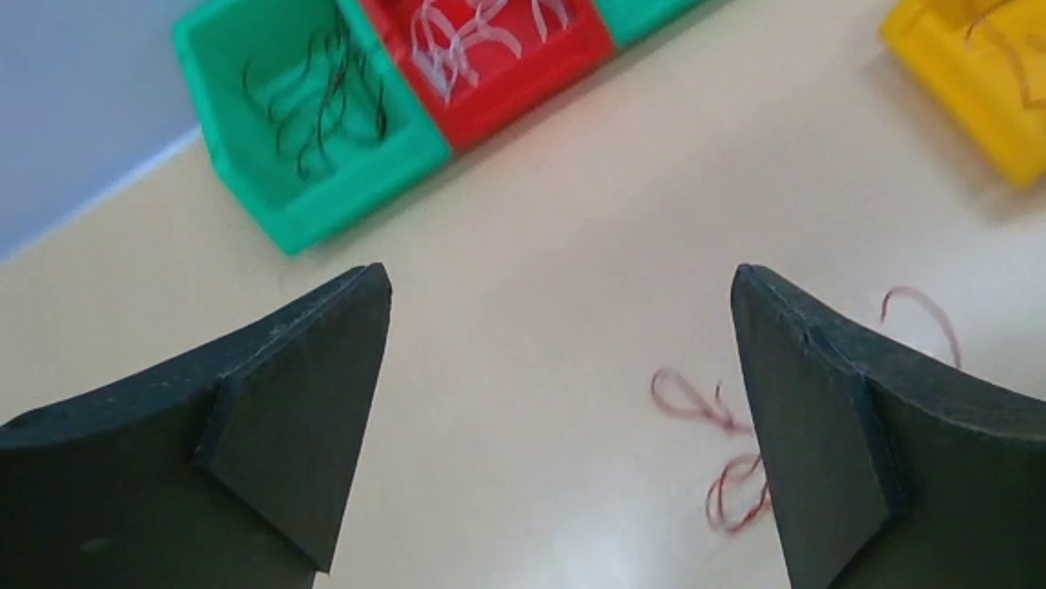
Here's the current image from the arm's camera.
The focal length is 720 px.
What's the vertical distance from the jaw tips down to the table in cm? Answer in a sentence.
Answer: The drop is 24.0cm.
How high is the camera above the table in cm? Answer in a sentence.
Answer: The camera is at 37.6cm.
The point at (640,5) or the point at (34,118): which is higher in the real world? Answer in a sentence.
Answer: The point at (34,118) is higher.
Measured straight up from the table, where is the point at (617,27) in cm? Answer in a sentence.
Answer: Its height is 3.7cm.
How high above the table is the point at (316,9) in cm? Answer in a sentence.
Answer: It's 4.3cm up.
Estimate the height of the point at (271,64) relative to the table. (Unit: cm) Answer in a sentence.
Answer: It's 2.4cm up.
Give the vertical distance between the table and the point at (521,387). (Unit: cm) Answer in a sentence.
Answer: Its height is 0.0cm.
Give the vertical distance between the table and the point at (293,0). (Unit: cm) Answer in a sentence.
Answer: Its height is 5.7cm.
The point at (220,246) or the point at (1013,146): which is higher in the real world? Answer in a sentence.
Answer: It's the point at (1013,146).
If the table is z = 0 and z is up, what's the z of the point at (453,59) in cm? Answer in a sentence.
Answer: Its height is 1.8cm.
